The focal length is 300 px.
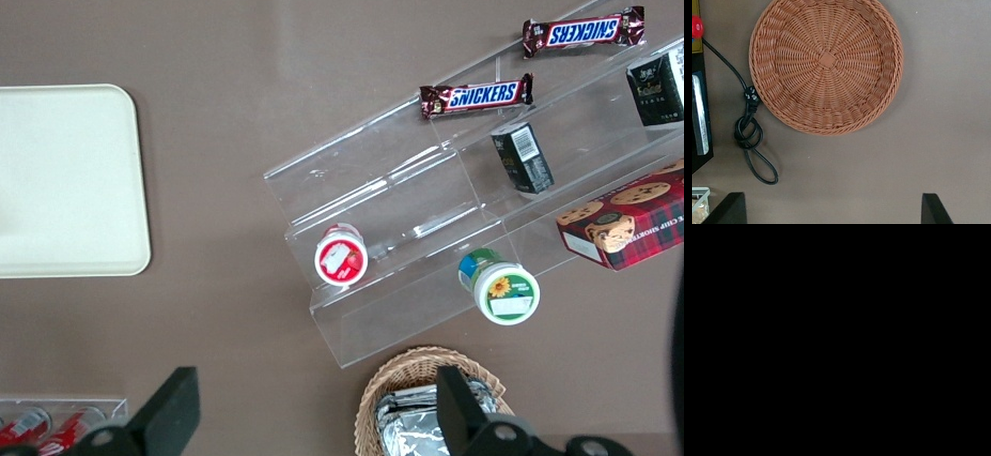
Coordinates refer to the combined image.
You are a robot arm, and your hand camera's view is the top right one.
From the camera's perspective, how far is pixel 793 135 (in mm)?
664

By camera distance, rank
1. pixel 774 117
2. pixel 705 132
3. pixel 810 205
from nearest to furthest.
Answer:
1. pixel 705 132
2. pixel 774 117
3. pixel 810 205

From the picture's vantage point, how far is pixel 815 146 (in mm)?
668

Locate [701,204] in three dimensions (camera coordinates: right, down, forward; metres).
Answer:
(-0.310, 0.205, 0.687)

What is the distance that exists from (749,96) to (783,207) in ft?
0.908

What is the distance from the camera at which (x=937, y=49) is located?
599 millimetres

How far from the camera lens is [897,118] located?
2.099 feet

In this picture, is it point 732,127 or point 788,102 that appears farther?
point 732,127

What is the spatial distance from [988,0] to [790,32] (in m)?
0.400

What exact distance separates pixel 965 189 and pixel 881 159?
0.681ft

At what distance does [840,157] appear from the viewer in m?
0.671

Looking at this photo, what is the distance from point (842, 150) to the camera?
666 millimetres

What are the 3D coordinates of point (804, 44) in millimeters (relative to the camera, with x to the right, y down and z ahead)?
(-74, -136, 600)

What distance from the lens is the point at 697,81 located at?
21.48 inches

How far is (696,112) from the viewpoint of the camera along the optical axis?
0.557 meters

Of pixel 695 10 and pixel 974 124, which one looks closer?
pixel 695 10

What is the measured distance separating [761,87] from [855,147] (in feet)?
0.775
